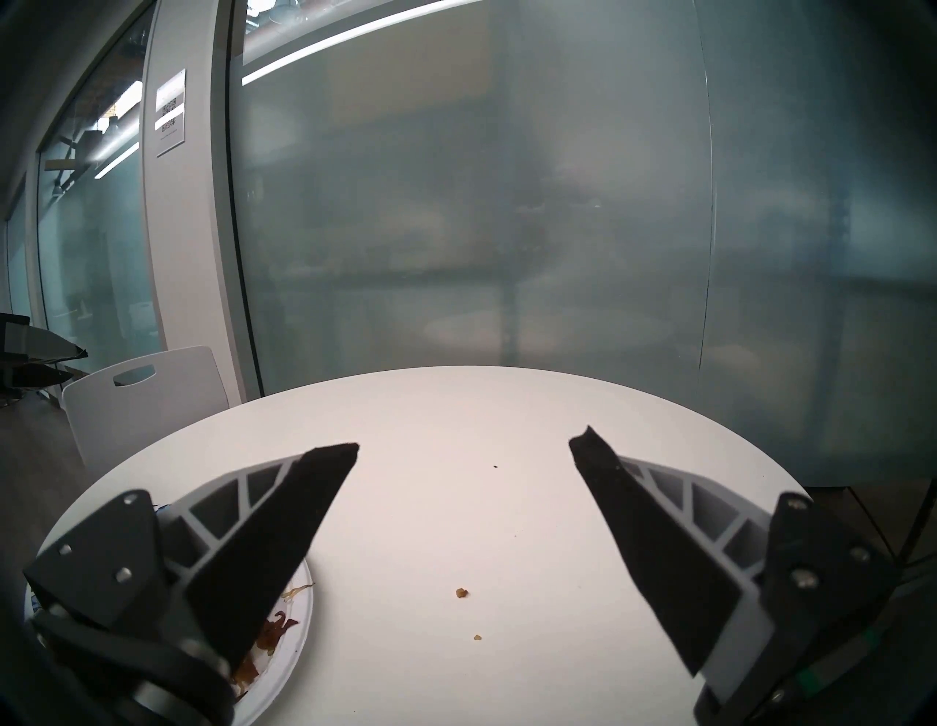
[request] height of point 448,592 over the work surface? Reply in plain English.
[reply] Point 448,592 is 0.0 cm above the work surface.
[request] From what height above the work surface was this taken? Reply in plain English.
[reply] The lens's height over the work surface is 24.9 cm.
